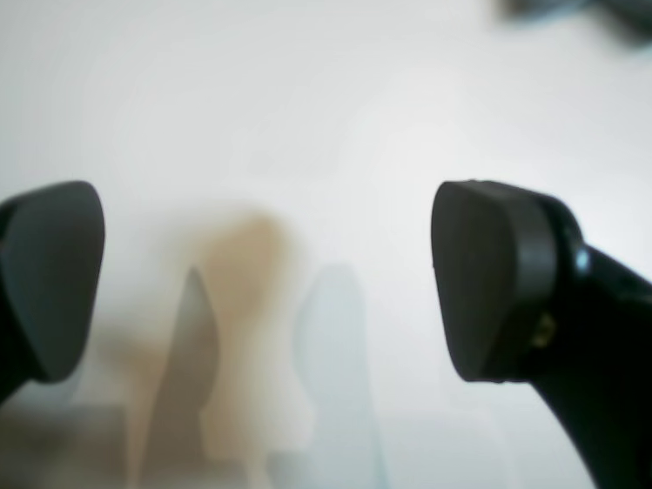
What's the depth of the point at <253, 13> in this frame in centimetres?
The camera sees the point at <253, 13> at a depth of 16.6 centimetres.

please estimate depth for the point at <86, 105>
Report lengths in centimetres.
The estimated depth of the point at <86, 105> from the camera is 16.0 centimetres.

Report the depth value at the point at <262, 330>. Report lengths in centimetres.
Relative to the camera, the point at <262, 330> sits at a depth of 16.0 centimetres.

